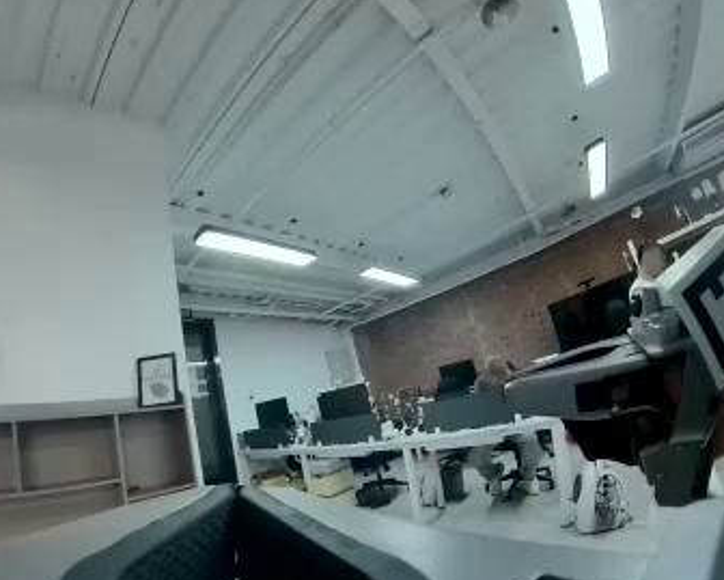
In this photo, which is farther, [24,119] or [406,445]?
[406,445]

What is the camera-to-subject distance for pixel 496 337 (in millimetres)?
5341

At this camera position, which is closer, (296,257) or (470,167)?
(296,257)

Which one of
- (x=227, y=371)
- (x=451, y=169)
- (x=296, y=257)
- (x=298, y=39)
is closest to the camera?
(x=298, y=39)

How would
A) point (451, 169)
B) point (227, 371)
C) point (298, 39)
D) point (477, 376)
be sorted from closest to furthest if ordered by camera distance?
point (298, 39) < point (451, 169) < point (227, 371) < point (477, 376)

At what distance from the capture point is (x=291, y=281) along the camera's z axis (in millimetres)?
4339

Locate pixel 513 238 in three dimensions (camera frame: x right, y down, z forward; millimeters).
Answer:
(2393, -815, 5345)

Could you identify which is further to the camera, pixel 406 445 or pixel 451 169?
pixel 451 169

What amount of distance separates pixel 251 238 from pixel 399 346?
415.3 cm

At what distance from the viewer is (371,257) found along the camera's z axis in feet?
15.40

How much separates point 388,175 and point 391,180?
8.6 cm

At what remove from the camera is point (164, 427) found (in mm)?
978

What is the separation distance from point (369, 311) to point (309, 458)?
314.0 centimetres

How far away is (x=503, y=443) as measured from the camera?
2900 mm

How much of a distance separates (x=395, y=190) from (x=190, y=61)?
226.5cm

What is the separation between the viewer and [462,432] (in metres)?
2.46

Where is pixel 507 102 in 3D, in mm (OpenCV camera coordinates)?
(1241, -1483, 2597)

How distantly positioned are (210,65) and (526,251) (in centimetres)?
502.4

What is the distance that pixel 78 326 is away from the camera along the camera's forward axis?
2.787 ft

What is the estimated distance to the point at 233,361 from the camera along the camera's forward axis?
436.7 cm

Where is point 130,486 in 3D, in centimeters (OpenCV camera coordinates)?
(-74.0, 67.8, 78.5)

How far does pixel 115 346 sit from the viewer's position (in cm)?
94.3

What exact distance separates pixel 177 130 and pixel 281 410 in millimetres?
3194
